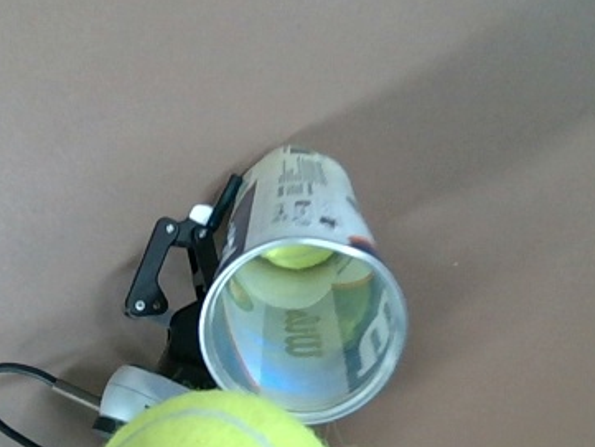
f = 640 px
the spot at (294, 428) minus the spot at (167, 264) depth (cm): -29.8
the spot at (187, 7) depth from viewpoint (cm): 39.9
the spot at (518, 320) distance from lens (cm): 46.3
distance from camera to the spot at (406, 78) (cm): 41.3
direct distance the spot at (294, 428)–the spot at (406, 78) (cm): 31.2
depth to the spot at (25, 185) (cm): 42.6
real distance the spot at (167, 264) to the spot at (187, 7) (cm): 16.7
